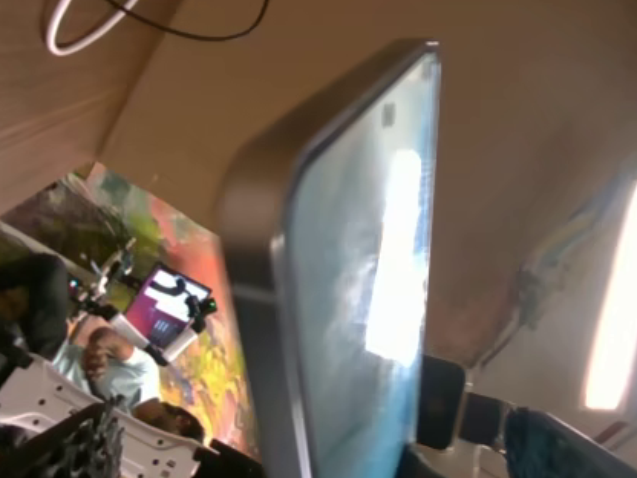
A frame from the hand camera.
The spot at (x=290, y=60) and the spot at (x=32, y=16): which of them is farther from the lens? Format: JSON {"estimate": "spot at (x=290, y=60)"}
The spot at (x=158, y=264) and the spot at (x=467, y=288): which of them is farther from the lens? Format: JSON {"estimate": "spot at (x=158, y=264)"}
The spot at (x=74, y=466) and the spot at (x=447, y=138): which of them is farther from the lens? Format: JSON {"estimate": "spot at (x=447, y=138)"}
Checking: how far is the spot at (x=48, y=241) from my camera right now? Give it in centimeters. Format: JSON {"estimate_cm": 242}
Determine the distance from the spot at (x=447, y=138) to the spot at (x=74, y=466). Give it in centimeters. Format: JSON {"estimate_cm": 88}
